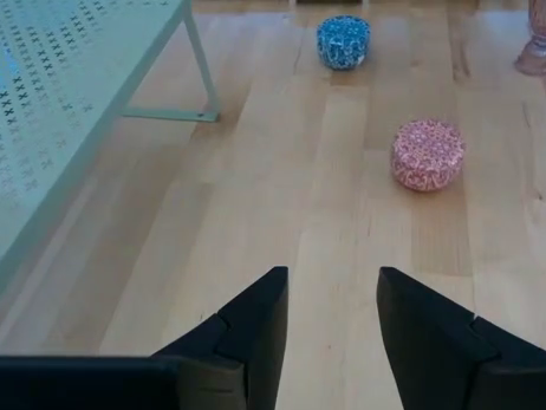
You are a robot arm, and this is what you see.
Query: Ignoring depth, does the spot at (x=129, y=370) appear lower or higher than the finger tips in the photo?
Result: Lower
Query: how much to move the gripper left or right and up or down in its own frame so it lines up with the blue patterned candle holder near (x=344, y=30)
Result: Right: 1.8 inches and up: 4.3 inches
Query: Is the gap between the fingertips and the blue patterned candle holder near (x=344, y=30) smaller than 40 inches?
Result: Yes
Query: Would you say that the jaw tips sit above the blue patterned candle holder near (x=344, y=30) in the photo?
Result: No
